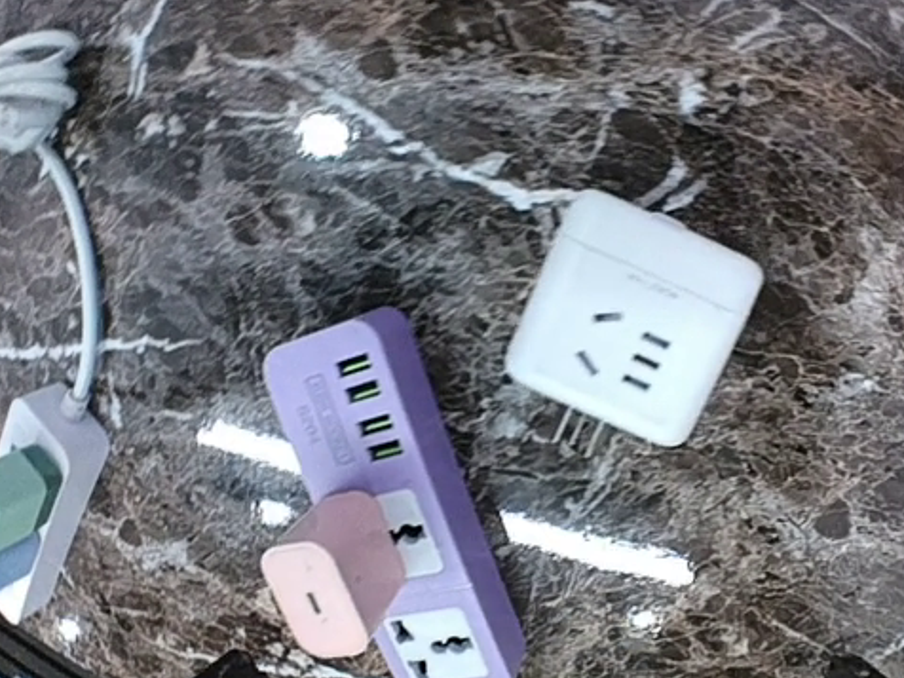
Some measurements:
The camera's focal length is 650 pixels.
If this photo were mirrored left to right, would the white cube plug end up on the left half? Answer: yes
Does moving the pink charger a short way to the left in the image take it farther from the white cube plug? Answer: yes
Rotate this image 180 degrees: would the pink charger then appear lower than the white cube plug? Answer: no
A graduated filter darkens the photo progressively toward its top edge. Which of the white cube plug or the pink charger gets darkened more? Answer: the white cube plug
